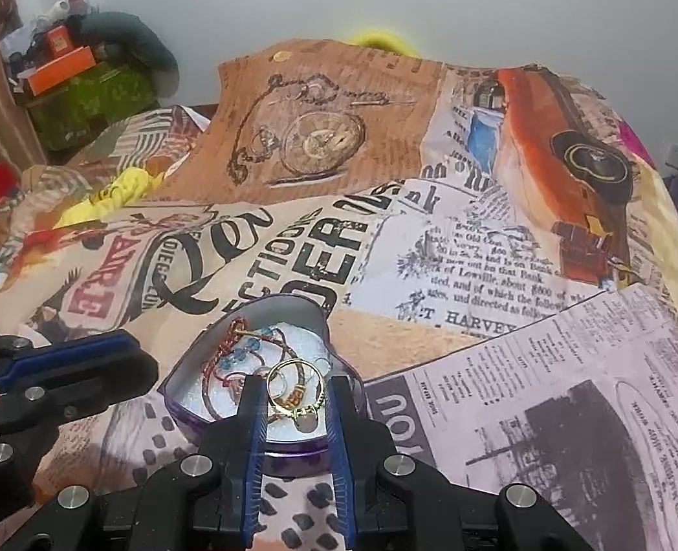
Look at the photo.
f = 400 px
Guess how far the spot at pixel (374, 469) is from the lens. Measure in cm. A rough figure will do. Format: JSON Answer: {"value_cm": 8}
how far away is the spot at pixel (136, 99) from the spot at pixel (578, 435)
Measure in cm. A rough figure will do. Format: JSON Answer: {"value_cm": 184}
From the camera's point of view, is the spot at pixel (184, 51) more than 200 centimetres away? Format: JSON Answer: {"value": false}
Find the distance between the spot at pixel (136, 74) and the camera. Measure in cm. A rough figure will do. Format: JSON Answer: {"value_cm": 142}
